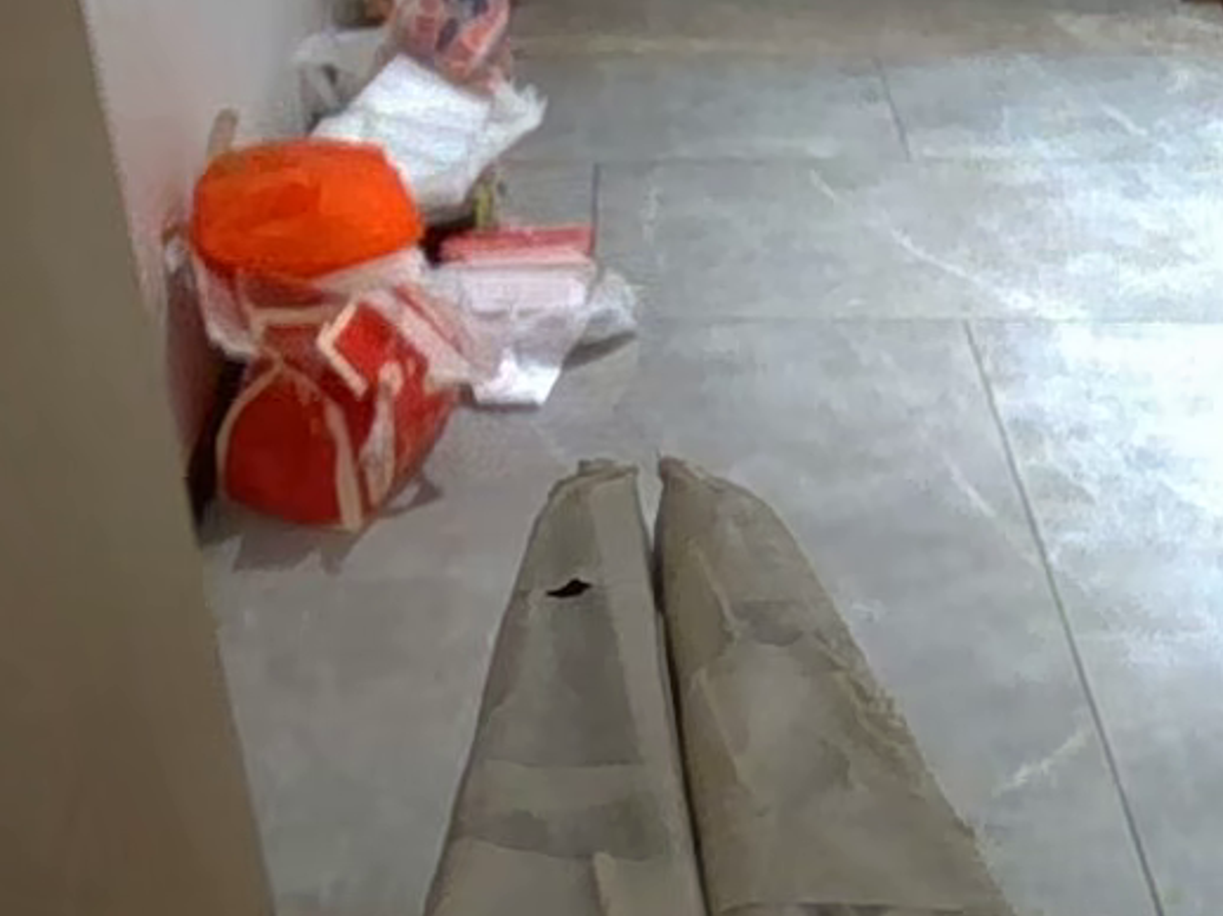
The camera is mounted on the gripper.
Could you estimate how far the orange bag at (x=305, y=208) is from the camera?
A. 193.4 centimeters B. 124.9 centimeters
B
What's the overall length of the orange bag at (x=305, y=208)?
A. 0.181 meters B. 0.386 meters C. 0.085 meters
A
